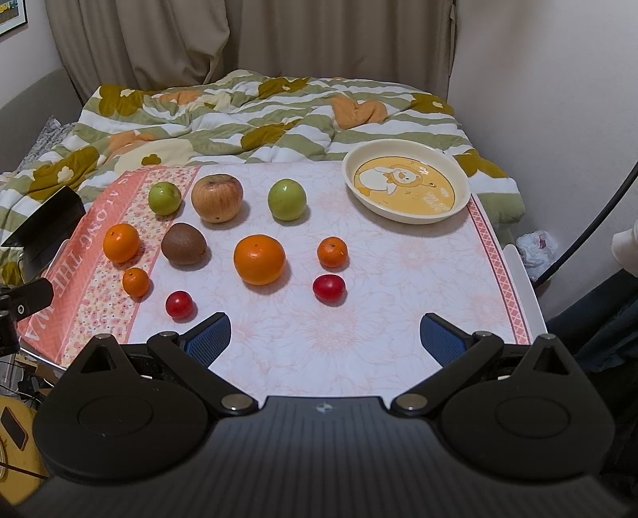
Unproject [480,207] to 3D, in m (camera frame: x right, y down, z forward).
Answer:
(0.248, -0.065, 0.422)

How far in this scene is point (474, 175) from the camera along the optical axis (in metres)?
0.628

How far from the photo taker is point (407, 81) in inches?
55.19

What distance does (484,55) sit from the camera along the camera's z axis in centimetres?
88.3

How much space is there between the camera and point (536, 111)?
0.684 m

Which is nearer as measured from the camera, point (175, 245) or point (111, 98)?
point (175, 245)

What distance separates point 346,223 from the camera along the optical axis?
407mm

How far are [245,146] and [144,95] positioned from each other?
612mm

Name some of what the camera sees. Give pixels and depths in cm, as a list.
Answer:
- cherry tomato [327,287]: 31.6 cm
- worktop [399,302]: 32.7 cm
- plate [407,185]: 45.4 cm

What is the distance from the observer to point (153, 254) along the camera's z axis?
1.214 ft

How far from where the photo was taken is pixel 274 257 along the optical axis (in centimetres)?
32.1

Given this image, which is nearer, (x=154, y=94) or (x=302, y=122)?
(x=302, y=122)

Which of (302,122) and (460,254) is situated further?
(302,122)

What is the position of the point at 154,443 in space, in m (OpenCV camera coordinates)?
(-0.031, 0.036, 0.039)

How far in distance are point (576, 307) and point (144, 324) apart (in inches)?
24.29

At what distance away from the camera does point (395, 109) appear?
1018mm

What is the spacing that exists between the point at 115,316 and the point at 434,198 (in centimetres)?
48.4

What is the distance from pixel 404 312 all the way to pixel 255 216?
0.240 m
